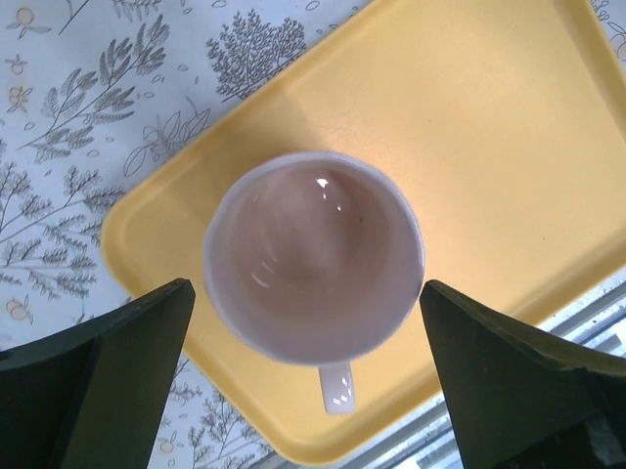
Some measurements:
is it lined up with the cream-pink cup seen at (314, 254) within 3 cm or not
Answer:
nope
